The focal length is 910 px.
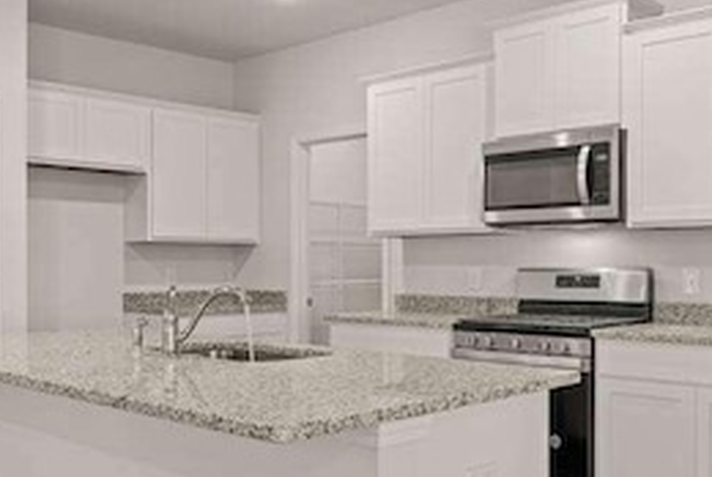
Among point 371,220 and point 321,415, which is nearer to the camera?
point 321,415

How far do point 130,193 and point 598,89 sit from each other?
10.5 feet

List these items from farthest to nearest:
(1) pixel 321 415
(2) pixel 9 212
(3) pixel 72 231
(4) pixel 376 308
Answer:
(4) pixel 376 308 → (3) pixel 72 231 → (2) pixel 9 212 → (1) pixel 321 415

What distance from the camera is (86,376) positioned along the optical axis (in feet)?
7.64

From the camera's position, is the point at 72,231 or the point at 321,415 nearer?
the point at 321,415

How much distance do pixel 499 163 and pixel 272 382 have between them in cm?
251

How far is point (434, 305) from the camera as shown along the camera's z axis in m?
5.27

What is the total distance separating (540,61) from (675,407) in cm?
172

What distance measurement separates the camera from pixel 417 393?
6.52ft

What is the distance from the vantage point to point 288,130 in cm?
628

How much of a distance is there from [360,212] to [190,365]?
472cm

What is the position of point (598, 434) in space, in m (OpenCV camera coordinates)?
(1.03, 0.83, 3.82)

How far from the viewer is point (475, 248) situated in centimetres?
510

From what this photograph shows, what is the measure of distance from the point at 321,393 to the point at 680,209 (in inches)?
93.8

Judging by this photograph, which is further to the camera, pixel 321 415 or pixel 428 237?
pixel 428 237

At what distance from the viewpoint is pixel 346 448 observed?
1943 millimetres

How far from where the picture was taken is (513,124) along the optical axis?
441 cm

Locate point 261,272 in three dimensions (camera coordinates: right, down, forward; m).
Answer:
(-0.66, 0.25, 6.44)

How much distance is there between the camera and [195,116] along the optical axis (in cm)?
612

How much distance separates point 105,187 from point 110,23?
3.36ft

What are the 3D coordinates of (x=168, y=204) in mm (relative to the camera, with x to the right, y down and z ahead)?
(-1213, -214, 5973)

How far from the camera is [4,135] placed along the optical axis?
15.6ft

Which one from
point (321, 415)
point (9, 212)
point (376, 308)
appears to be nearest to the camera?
point (321, 415)
